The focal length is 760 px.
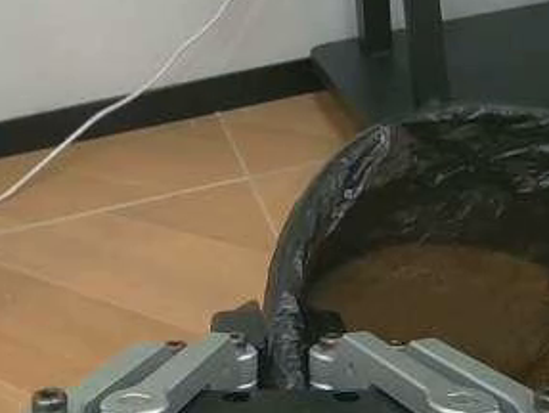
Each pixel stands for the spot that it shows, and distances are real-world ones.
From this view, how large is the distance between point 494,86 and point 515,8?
0.306 metres

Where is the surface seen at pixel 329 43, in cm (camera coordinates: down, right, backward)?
(-26.3, 8.8, -120.0)

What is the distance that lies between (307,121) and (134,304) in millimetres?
450

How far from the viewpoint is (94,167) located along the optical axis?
109.5 centimetres

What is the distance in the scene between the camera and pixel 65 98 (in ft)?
3.751

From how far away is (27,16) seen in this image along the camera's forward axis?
42.07 inches

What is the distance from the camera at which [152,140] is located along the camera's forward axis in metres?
1.148

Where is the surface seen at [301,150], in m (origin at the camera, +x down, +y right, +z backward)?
(-0.080, 0.037, -1.063)

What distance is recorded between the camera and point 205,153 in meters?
1.091

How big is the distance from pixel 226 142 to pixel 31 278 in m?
0.368

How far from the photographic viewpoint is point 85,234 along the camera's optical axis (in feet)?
3.081

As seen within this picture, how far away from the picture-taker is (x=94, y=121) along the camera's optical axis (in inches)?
45.82

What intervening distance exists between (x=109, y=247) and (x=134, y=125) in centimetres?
32.9

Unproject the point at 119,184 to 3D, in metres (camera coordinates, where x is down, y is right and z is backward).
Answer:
(-0.031, -0.216, -1.042)

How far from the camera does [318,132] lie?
3.618ft

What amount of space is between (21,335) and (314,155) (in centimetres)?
46.0

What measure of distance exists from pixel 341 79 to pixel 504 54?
0.754 feet

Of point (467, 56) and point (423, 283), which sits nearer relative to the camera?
point (423, 283)

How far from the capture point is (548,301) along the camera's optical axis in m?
0.297
